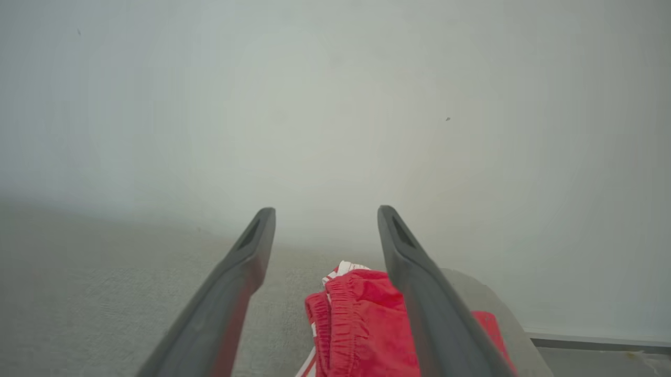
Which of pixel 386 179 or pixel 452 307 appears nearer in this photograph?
pixel 452 307

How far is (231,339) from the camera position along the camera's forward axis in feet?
0.219

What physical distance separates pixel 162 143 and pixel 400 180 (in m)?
0.428

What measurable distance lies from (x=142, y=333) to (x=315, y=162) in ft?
1.083

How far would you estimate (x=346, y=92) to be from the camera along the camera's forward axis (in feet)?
1.327

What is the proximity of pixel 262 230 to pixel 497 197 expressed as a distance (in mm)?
494

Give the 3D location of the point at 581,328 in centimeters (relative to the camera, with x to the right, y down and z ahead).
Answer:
(59.9, 29.8, 59.4)

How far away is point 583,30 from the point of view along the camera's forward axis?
13.93 inches

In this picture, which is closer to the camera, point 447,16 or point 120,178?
point 447,16

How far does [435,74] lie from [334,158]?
0.204m

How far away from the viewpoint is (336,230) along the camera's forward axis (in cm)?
50.9

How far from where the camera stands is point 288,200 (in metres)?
0.486

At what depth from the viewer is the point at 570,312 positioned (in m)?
0.573

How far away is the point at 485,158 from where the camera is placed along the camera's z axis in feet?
1.438

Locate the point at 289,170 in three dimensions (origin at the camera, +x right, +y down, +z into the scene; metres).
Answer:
(-0.085, -0.067, 0.462)

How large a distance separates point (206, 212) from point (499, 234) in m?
0.579

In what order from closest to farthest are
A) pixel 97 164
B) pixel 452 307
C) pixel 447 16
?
pixel 452 307 → pixel 447 16 → pixel 97 164

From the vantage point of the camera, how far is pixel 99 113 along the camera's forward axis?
1.408 ft

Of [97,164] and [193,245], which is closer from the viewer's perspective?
[193,245]

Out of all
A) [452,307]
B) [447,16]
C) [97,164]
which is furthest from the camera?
[97,164]

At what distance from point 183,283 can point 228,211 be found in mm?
227

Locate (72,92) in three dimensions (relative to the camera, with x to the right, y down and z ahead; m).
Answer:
(-0.454, -0.196, 0.416)

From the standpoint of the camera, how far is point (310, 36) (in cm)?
37.5
